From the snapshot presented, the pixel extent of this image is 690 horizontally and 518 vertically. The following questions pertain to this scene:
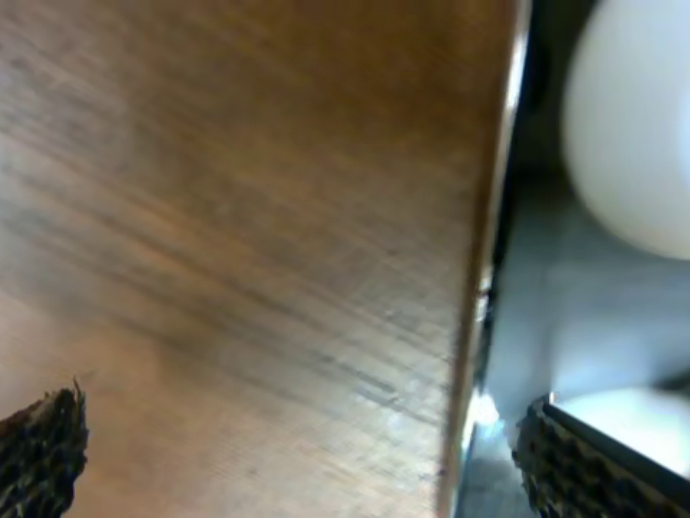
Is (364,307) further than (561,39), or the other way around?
(364,307)

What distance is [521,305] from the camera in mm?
89

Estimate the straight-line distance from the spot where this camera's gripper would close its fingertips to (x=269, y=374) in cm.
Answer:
1.6

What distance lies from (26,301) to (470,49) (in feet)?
0.340

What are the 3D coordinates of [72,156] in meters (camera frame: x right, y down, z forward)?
(-0.052, -0.020, 0.085)

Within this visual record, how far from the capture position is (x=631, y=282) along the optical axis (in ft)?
0.282

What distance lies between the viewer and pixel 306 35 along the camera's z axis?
7.6 centimetres

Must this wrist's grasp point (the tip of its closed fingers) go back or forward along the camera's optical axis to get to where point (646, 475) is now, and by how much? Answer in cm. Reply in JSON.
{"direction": "back", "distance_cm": 2.6}

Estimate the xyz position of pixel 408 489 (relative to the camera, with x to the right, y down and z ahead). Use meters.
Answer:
(0.016, 0.060, 0.121)

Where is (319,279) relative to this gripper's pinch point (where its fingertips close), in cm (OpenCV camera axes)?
(0.3, -3.0, 0.1)

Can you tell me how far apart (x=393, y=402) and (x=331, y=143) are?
6.1cm

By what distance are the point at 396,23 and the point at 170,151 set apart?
0.045m

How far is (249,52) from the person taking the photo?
0.077 meters

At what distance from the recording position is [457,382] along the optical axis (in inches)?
4.17

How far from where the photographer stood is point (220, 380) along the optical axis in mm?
107

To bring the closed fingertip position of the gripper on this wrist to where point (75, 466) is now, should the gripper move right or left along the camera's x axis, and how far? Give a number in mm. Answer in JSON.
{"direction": "left", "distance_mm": 46}

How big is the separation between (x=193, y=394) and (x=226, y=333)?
2.1 centimetres

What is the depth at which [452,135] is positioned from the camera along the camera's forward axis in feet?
0.271

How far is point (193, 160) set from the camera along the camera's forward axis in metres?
0.085

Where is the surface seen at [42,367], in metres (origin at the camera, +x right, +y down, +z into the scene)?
(-0.073, 0.026, 0.107)

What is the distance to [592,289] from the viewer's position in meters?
0.087

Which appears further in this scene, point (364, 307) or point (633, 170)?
point (364, 307)

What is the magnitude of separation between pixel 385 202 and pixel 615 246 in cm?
4.0
